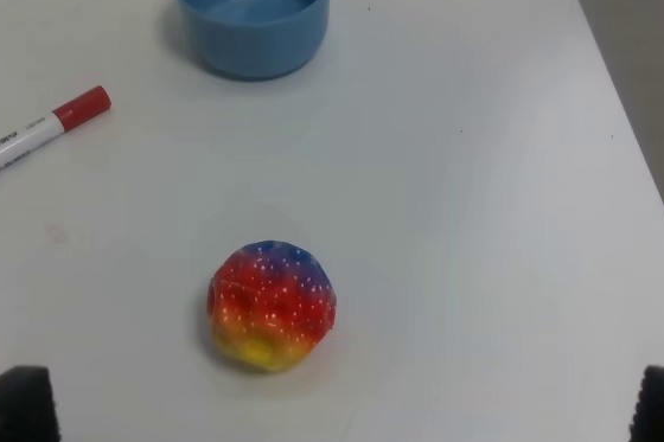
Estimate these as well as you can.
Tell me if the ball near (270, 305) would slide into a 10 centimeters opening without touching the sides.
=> Yes.
